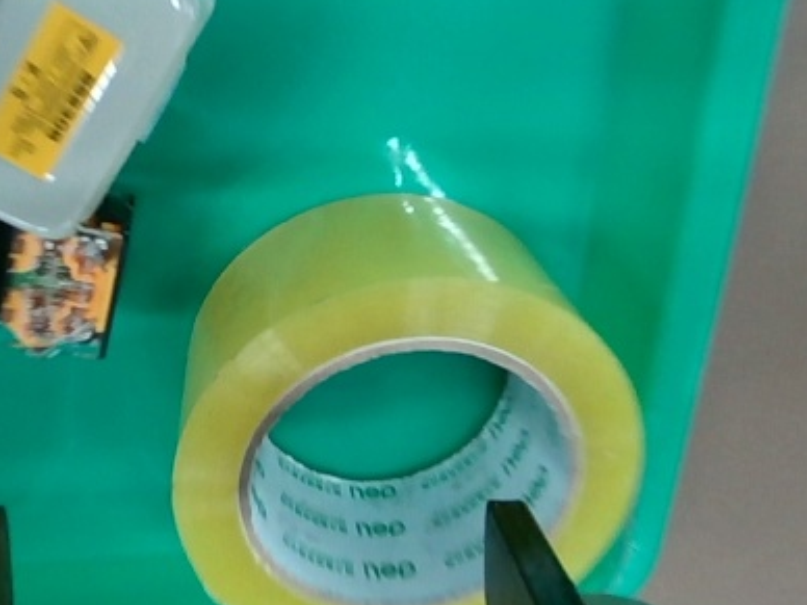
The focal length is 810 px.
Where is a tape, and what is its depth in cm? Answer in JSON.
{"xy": [410, 425], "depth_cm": 23.6}
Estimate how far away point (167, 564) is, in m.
0.24
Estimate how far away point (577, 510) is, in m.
0.20
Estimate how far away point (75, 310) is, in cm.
17.9
